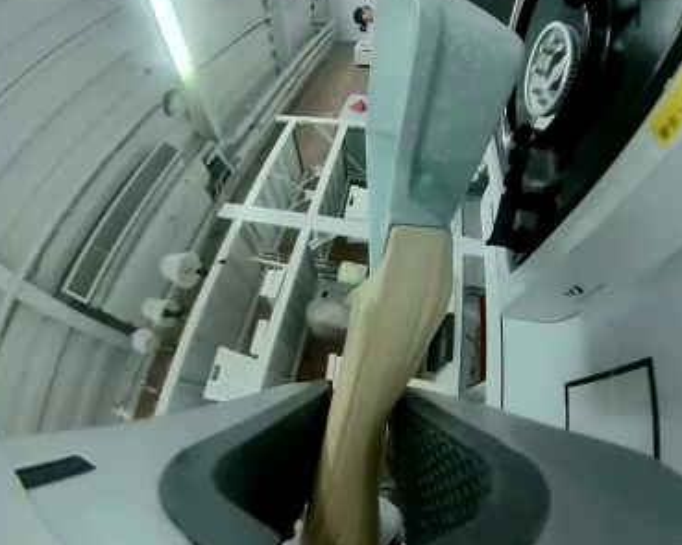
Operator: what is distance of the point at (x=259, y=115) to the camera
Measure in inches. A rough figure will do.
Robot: 107 in
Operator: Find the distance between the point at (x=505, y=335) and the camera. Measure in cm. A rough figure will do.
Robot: 33 cm
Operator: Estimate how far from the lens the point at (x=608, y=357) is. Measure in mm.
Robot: 147 mm
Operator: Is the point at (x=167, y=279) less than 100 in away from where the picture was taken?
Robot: yes
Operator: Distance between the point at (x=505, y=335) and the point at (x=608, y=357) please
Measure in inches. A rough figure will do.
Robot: 7 in
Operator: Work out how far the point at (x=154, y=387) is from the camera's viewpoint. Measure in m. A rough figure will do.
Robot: 1.81 m
